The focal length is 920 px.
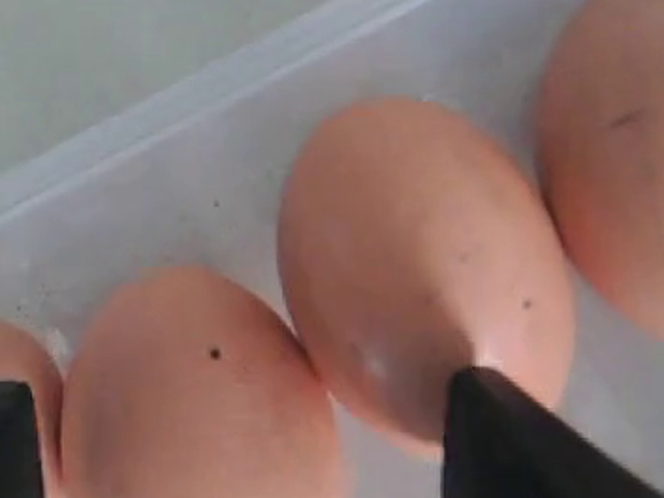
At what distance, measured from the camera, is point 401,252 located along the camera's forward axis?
0.126 m

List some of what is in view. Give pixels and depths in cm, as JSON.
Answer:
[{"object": "box wall", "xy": [196, 130], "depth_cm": 17.8}]

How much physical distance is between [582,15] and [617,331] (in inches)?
2.33

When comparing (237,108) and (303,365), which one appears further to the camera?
(237,108)

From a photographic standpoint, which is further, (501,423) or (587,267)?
(587,267)

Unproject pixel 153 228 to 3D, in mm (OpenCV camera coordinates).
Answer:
(-35, -4, 178)

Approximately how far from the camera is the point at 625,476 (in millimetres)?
94

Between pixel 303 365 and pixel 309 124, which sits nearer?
pixel 303 365

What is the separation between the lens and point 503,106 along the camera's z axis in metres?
0.173

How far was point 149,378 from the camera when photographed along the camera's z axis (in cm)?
13.2

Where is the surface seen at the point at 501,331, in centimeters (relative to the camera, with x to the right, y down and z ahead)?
(2.2, 1.1, 12.6)

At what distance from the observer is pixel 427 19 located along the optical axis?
6.88 inches

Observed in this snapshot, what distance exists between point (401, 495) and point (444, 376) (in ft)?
0.179

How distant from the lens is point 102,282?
0.179m

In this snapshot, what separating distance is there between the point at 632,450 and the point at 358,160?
0.254ft

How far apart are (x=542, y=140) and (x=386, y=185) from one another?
0.094ft

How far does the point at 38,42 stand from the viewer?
0.594 ft

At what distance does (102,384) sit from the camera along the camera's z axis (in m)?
0.134
